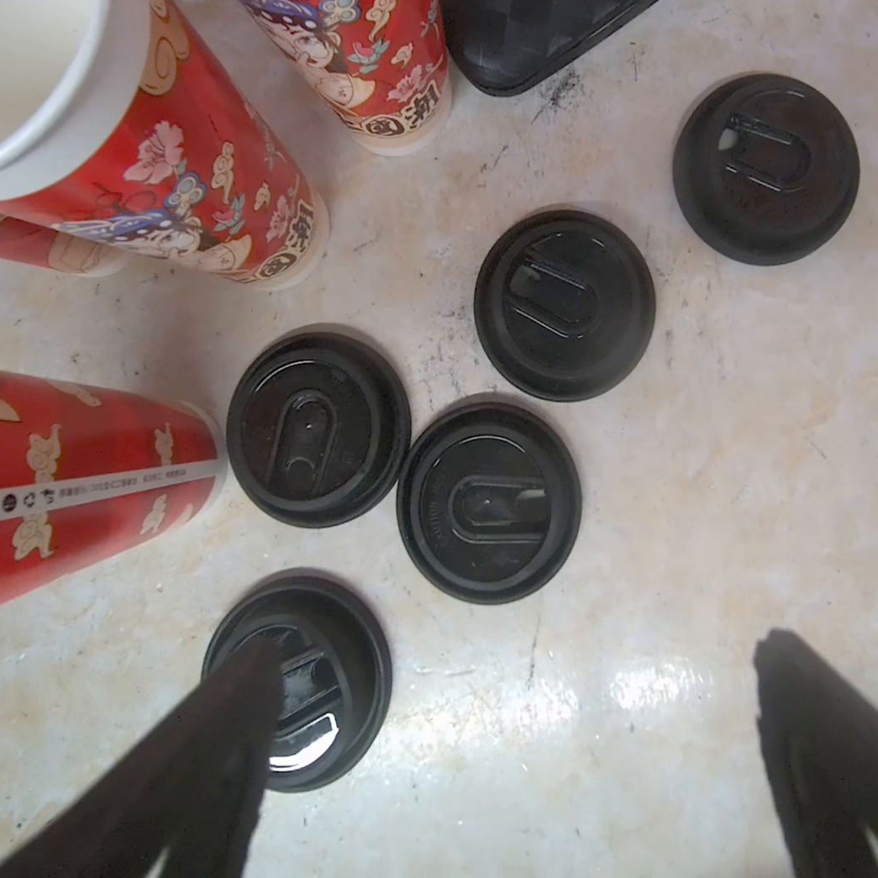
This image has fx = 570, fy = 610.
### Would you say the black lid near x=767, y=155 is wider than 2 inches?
yes

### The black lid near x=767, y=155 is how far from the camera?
Looks like 27.3 centimeters.

